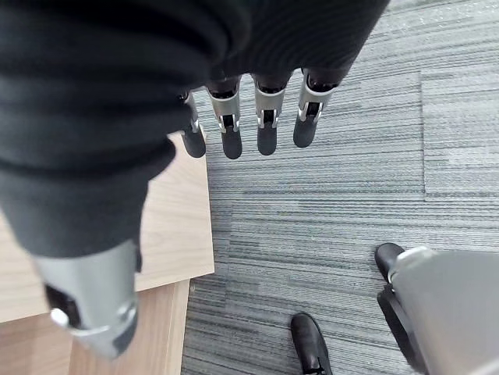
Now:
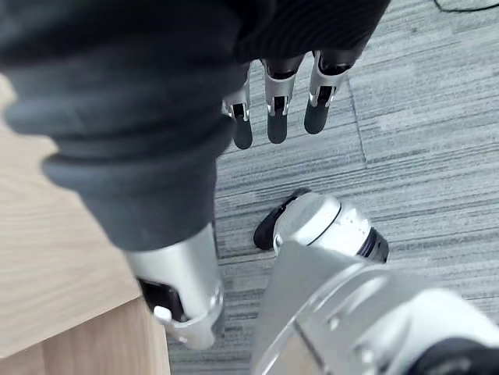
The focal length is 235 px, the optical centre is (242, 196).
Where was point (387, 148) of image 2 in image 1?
[452, 183]
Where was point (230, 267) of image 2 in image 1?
[258, 269]
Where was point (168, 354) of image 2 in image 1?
[184, 339]
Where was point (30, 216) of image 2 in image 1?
hidden
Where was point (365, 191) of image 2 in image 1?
[418, 224]
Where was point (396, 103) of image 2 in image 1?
[471, 138]
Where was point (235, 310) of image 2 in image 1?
[255, 312]
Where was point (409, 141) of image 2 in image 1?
[479, 182]
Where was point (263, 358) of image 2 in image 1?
moved
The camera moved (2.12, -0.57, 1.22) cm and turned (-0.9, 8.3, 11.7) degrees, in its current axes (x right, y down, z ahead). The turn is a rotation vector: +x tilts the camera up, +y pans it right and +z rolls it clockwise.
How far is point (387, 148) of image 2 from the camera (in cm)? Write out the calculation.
In image 1: (452, 183)
Lens distortion: small
Without the rotation = (452, 183) rotated by (0.9, -8.3, -11.7) degrees = (392, 146)
Parallax in x = 392 - 387 = 5 px, too small to triangulate
Depth: about 54.6 cm
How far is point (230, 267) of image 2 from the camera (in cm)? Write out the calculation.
In image 1: (258, 269)
Lens distortion: small
Without the rotation = (258, 269) rotated by (0.9, -8.3, -11.7) degrees = (238, 263)
Parallax in x = 238 - 230 = 8 px, too small to triangulate
Depth: about 61.4 cm
